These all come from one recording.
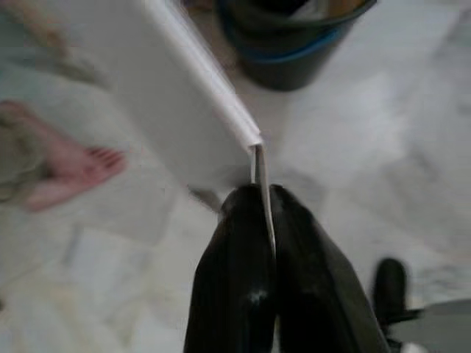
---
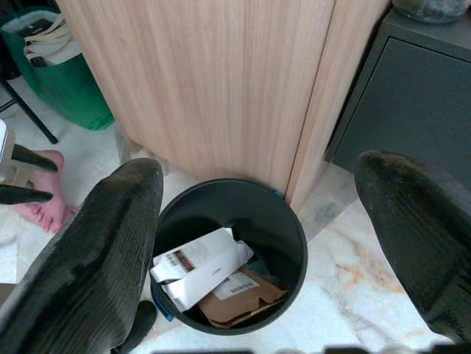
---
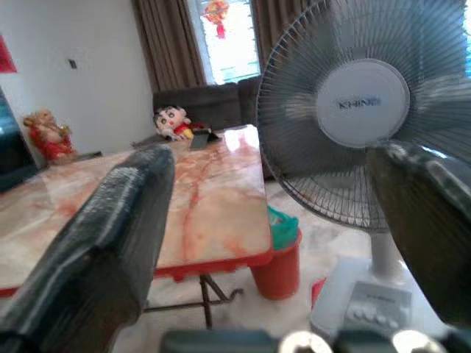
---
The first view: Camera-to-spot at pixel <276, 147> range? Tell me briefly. Maybe 0.697 m.
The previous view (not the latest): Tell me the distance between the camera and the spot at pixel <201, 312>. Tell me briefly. The depth is 0.560 m.
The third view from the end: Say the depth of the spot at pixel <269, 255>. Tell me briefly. 0.062 m.
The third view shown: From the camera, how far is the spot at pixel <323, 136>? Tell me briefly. It's about 0.367 m away.
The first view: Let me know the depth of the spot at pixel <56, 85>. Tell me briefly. It's roughly 0.812 m from the lens.
